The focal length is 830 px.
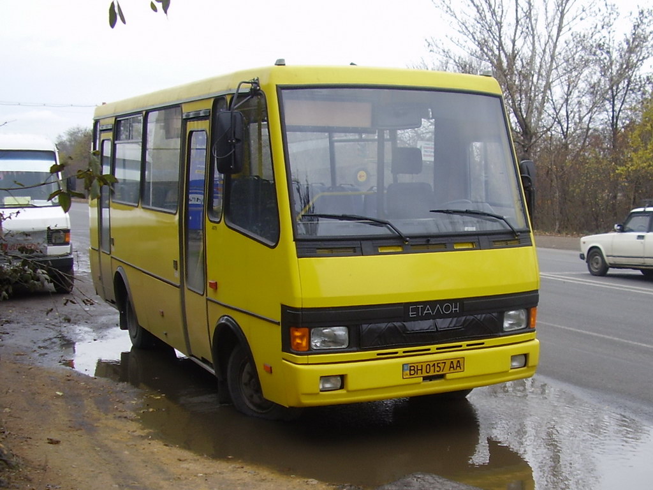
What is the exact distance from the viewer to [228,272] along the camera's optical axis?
6570 mm

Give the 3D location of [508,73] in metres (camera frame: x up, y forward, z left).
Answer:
(7.48, 36.09, -7.92)

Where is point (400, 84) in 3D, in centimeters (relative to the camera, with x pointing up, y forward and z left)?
(124, 641, -57)

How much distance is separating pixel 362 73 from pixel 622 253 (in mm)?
13257

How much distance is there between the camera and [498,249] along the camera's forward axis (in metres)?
6.23

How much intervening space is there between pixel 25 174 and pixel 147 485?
1101 centimetres

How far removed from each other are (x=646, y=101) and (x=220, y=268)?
90.5 ft

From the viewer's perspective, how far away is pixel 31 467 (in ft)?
17.1

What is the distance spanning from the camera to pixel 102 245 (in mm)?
10945

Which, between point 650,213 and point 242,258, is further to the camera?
point 650,213

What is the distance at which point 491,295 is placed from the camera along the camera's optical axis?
6.12 m

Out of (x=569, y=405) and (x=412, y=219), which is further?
(x=569, y=405)

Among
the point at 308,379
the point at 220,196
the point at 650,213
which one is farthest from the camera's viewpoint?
the point at 650,213

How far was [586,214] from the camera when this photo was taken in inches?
1293

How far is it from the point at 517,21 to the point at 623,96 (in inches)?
222

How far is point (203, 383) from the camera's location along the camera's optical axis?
8219 millimetres

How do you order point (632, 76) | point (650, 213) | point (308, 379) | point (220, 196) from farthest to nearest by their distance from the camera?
point (632, 76) → point (650, 213) → point (220, 196) → point (308, 379)

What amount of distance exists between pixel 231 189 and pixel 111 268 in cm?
445

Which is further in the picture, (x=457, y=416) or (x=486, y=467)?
(x=457, y=416)

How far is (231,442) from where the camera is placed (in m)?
6.26

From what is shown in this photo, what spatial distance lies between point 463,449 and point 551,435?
814 millimetres

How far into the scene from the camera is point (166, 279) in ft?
26.8

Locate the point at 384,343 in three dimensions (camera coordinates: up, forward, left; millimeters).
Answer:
(-683, 5754, -400)
